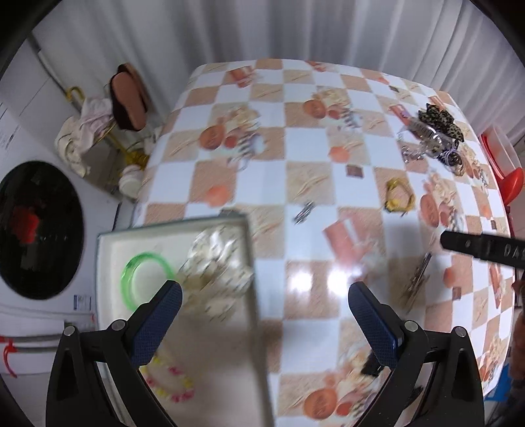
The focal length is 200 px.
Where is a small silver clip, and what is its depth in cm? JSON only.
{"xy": [304, 212], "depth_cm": 24.1}
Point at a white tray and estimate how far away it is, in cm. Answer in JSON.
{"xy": [108, 250], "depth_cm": 22.4}
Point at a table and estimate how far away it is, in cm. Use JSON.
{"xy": [308, 184], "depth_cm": 25.3}
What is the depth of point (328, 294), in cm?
20.9
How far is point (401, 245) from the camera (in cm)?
21.9
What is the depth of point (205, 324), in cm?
19.8
